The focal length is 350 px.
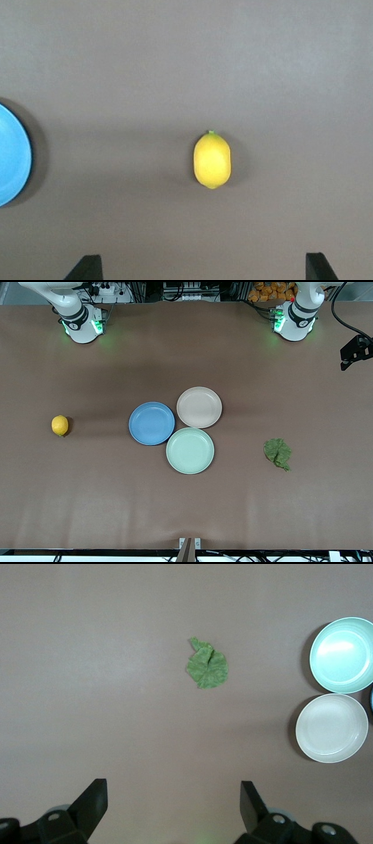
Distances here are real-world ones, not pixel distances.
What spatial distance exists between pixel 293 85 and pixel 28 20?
0.451 meters

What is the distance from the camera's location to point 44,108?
616 mm

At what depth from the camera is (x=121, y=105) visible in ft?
1.959

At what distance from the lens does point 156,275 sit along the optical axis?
63.6 cm

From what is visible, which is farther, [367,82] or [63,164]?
[63,164]

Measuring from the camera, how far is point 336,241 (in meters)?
0.580

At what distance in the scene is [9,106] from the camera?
624mm

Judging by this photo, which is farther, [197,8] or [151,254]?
[151,254]

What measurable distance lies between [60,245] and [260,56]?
0.482m

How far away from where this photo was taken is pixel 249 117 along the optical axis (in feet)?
1.871

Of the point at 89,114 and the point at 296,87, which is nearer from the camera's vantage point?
the point at 296,87

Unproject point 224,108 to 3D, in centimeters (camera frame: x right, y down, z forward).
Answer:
(6.4, -5.3, 57.4)

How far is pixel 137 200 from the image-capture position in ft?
2.032

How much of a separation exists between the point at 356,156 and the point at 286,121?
0.134 metres

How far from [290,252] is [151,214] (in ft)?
0.834

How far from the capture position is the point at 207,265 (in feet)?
2.033

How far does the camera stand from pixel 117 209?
2.056 feet

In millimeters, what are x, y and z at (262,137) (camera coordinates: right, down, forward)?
(129, -4, 572)

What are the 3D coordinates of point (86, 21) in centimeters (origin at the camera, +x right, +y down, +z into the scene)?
(-16.3, -19.5, 58.4)

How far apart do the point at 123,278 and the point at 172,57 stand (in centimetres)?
40.4

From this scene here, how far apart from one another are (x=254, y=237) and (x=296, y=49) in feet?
1.082
